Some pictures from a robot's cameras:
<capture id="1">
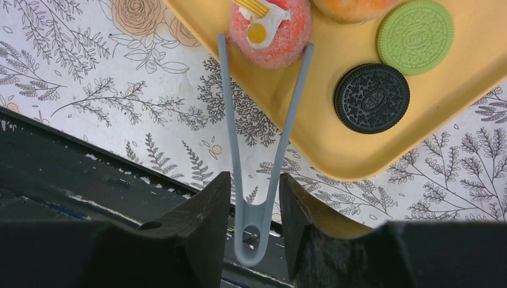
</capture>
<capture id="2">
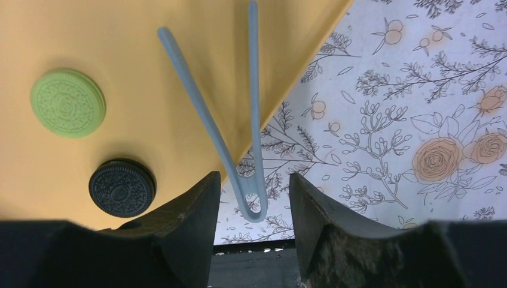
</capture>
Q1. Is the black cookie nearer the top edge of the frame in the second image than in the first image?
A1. no

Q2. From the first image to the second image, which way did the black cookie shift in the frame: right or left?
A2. left

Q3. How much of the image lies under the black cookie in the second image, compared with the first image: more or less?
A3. less

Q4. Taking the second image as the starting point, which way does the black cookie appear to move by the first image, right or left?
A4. right

